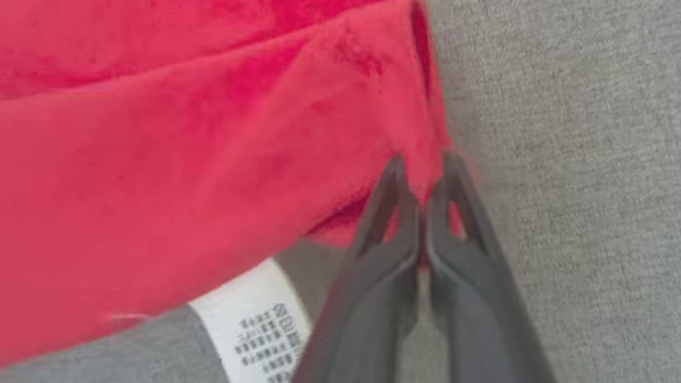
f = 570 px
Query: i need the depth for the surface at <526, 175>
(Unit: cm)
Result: Around 14.4 cm
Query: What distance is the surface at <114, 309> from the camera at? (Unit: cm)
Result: Around 18.0 cm
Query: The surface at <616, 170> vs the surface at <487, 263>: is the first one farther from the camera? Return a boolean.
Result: True
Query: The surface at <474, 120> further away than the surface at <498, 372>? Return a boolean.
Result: True
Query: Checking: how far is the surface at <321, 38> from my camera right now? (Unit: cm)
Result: Around 15.2 cm
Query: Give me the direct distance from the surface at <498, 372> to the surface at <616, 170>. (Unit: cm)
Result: Around 9.4 cm
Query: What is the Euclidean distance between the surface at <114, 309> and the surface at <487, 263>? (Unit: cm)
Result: Around 13.5 cm
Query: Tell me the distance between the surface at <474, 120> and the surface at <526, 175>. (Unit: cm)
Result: Around 2.0 cm
